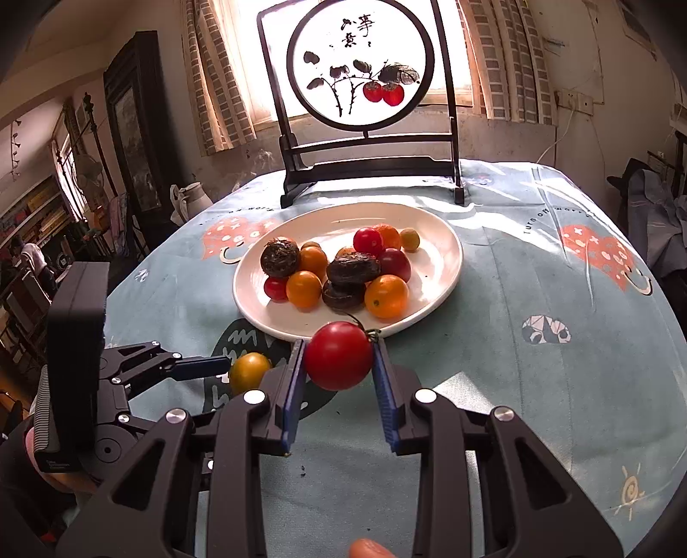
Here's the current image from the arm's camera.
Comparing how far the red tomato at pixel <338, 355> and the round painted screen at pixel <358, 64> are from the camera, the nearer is the red tomato.
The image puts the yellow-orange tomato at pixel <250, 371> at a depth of 18.6 cm.
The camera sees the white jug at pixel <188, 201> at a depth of 96.6 cm.
